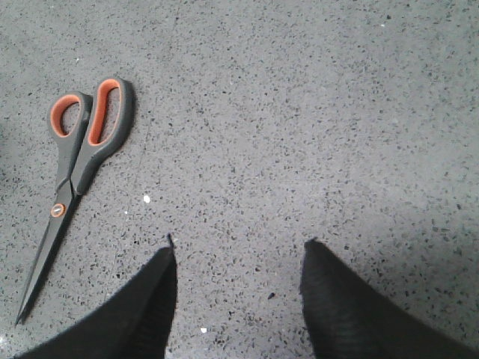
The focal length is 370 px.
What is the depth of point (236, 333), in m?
0.22
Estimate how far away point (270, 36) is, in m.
0.30
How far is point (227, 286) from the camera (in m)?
0.23
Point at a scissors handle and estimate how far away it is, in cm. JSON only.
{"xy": [95, 149], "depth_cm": 28.9}
